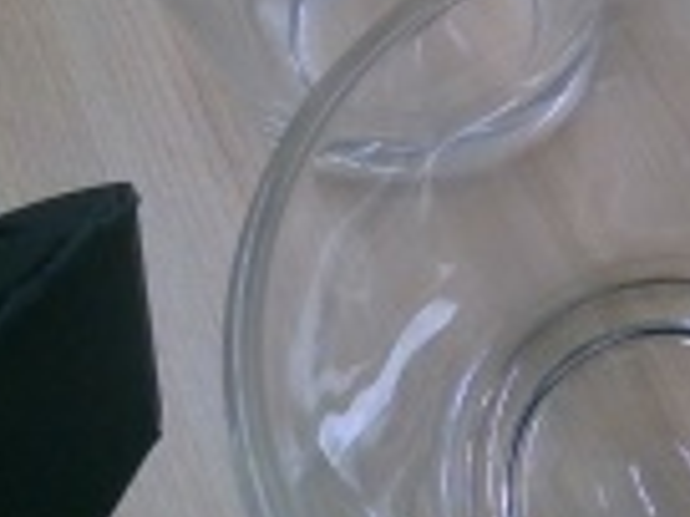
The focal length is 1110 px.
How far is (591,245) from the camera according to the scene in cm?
16.8

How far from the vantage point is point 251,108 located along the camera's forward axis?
18.9 cm

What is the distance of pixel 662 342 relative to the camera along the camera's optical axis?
16.5 centimetres

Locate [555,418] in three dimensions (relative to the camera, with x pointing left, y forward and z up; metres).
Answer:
(-0.032, 0.165, -0.024)

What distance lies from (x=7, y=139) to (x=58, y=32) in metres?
0.02

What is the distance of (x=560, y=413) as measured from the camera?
0.540ft

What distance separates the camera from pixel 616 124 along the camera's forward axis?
16.6cm

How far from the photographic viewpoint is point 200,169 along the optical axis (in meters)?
0.19

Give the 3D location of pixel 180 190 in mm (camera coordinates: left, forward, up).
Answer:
(26, 193, 12)

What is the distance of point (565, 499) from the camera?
160mm

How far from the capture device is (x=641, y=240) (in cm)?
16.7

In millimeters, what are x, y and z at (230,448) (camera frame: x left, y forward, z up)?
(16, 175, -28)

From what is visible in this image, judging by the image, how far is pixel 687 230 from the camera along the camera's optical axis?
0.17m
